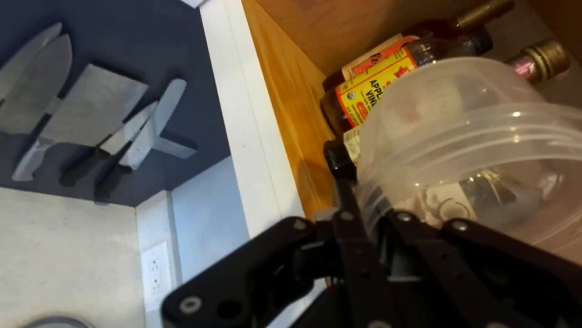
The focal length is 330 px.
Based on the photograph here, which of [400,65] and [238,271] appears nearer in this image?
[238,271]

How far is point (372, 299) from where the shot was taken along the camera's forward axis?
0.254ft

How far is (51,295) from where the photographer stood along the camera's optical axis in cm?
57.3

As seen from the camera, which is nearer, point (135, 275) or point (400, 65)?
point (400, 65)

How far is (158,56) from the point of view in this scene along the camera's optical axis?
42.3 centimetres

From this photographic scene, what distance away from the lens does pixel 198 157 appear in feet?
2.218

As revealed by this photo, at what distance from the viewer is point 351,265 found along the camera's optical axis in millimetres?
92

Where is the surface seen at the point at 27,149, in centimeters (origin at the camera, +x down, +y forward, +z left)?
(-2.4, 50.0, 39.9)

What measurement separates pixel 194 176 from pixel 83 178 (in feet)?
0.696

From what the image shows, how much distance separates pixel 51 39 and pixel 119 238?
19.25 inches

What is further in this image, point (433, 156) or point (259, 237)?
point (433, 156)

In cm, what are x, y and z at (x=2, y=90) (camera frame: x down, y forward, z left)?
(-8.9, 39.6, 34.6)

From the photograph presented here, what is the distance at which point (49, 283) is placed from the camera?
1.895 feet

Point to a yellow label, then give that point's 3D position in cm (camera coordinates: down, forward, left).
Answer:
(363,94), at (-8.0, 37.6, -7.9)

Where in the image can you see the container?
[448,107]

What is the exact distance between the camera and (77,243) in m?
0.648

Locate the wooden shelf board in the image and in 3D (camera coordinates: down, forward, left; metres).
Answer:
[291,122], at (-0.037, 0.294, 0.002)

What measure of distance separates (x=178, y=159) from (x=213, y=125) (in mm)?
121

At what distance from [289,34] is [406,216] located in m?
0.358

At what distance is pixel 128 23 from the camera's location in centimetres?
36.9
